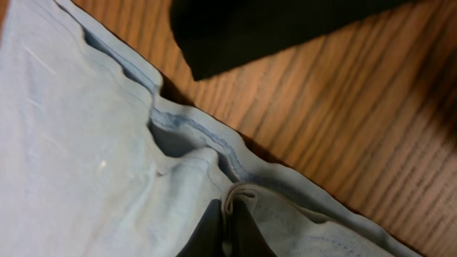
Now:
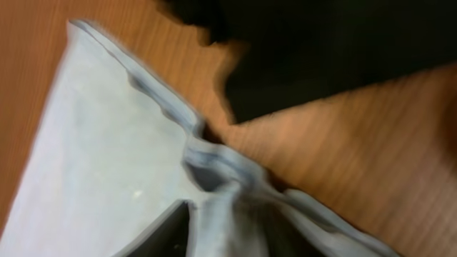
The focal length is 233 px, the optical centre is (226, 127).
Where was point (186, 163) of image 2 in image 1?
[152, 126]
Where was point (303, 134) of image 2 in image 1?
[275, 87]
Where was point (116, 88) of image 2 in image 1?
[72, 48]
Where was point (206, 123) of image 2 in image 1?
[171, 82]
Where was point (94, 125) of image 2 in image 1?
[51, 91]
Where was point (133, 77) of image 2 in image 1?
[88, 34]
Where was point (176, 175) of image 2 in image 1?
[141, 140]
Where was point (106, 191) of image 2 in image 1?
[69, 163]
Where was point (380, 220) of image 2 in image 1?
[355, 176]
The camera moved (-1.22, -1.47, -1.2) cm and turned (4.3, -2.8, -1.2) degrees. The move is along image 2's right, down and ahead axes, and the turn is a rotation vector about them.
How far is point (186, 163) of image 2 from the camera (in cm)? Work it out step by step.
In image 1: (152, 126)
Lens distortion: small
Corrected for the turn = (152, 126) rotated by (-4.3, 2.8, 1.2) degrees = (164, 142)
Disparity in x = 164 - 186 = -22 px
Pixels from centre = 164 - 226 = -62 px
Depth = (focal length · move right - pixels from centre · move ahead) / disparity = (233 · (-1.22) - (-62) · (-1.2)) / (-22) = (-284.26 - 74.4) / (-22) = -358.66 / (-22) = 16.3 cm
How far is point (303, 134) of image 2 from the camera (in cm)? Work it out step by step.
In image 1: (275, 87)
Lens distortion: small
Corrected for the turn = (275, 87) rotated by (-4.3, 2.8, 1.2) degrees = (287, 106)
Disparity in y = 106 - 134 = -28 px
Pixels from centre = 106 - 127 = -21 px
Depth = (focal length · move down - pixels from centre · move ahead) / disparity = (233 · (-1.47) - (-21) · (-1.2)) / (-28) = (-342.51 - 25.2) / (-28) = -367.71 / (-28) = 13.1 cm
